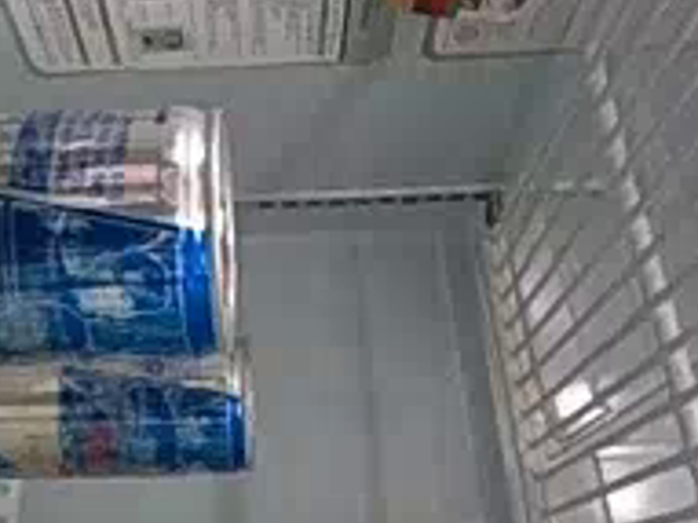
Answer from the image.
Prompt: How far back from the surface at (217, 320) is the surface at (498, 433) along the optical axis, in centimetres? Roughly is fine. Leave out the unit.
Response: 32

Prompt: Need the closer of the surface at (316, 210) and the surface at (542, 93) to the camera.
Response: surface at (542, 93)

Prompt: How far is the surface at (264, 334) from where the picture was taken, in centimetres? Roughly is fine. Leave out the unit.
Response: 48

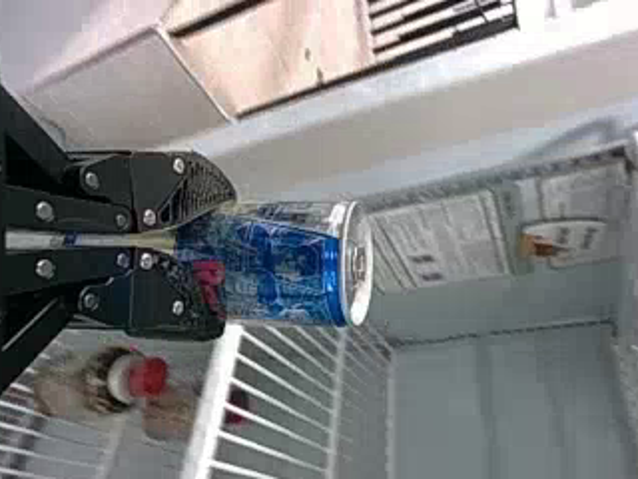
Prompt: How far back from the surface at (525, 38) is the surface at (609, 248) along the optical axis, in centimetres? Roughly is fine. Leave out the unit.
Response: 11

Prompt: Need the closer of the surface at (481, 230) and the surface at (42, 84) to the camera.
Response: surface at (481, 230)

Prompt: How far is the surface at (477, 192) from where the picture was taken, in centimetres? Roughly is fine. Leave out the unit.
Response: 34

